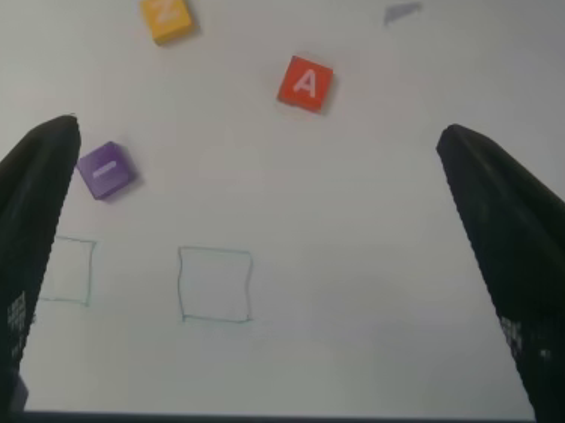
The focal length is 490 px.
Q1. Could you tell me whether the purple block at (x=101, y=166) would fit into a gap 2 centimetres wide? Yes or no?
A1. No

Q2. Please compute the straight-line distance between the yellow block at (x=161, y=8) and the orange-red block at (x=306, y=85).
A2. Best guess: 11.4 centimetres.

Q3. Is the orange-red block at (x=306, y=85) more than 2 centimetres in width? Yes or no?
A3. Yes

